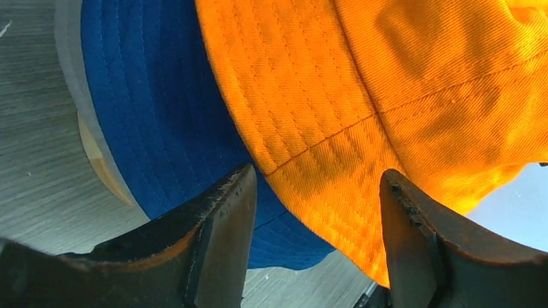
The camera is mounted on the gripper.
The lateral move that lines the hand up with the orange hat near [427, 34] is 39 millimeters to the right.
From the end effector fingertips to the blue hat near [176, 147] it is 59 millimeters.
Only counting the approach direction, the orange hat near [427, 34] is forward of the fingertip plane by 31 millimeters.
